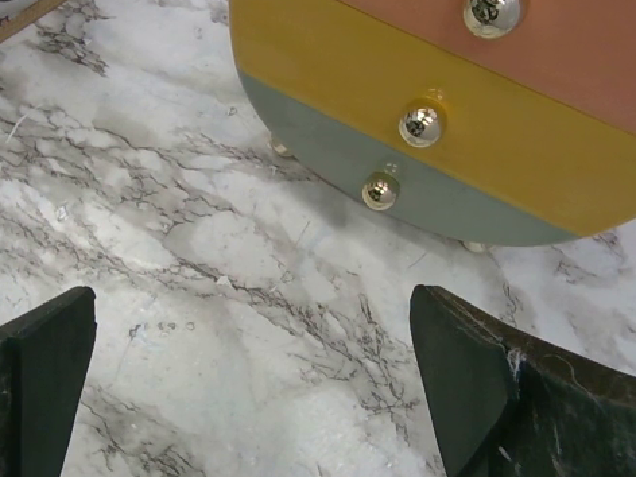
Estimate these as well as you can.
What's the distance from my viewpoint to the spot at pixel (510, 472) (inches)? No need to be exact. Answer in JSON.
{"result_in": 4}
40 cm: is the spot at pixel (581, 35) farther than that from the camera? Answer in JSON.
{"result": false}
